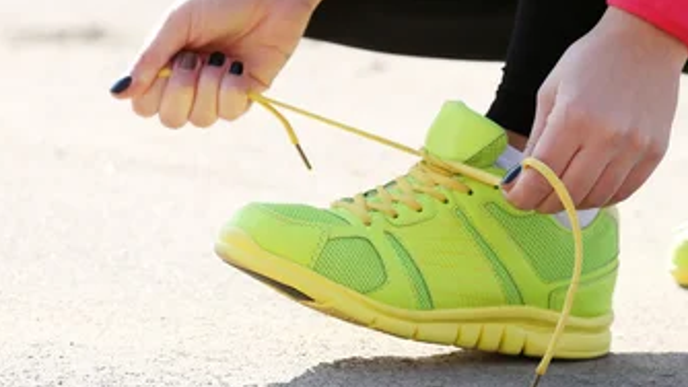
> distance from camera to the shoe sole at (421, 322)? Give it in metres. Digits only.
1.91
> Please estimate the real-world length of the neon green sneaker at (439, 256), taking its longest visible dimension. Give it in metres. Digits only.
0.25
